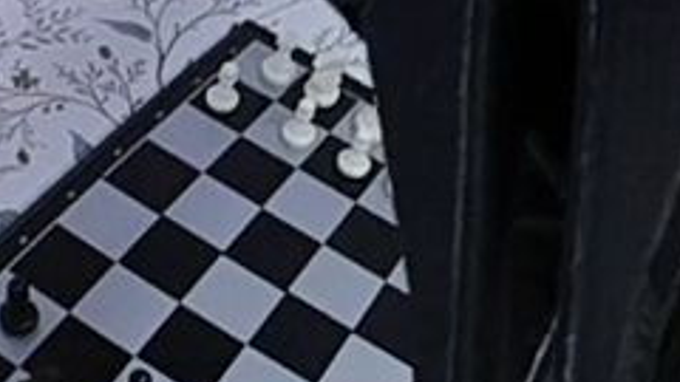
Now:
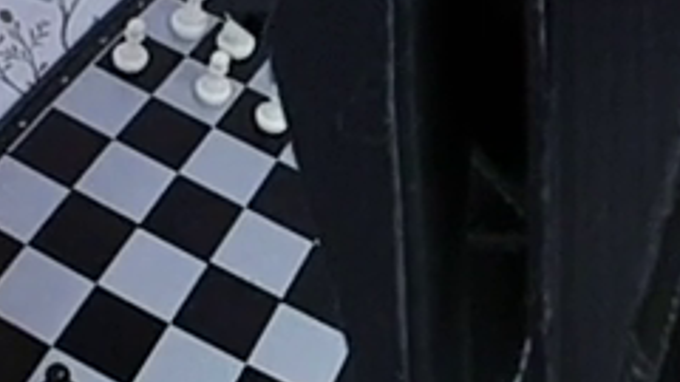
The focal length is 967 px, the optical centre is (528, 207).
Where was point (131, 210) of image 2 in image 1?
[216, 239]
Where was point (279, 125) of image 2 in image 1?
[359, 170]
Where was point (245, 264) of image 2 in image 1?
[320, 296]
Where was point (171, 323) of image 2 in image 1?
[247, 344]
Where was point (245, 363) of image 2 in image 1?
out of view
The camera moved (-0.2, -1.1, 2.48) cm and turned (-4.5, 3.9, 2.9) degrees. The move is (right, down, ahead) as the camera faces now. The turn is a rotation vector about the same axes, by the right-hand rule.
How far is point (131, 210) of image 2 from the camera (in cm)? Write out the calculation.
In image 1: (216, 239)
Lens distortion: too large to triangulate
Depth ≈ 35.4 cm
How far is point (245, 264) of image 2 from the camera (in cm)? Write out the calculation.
In image 1: (320, 296)
Lens distortion: too large to triangulate
Depth ≈ 36.1 cm
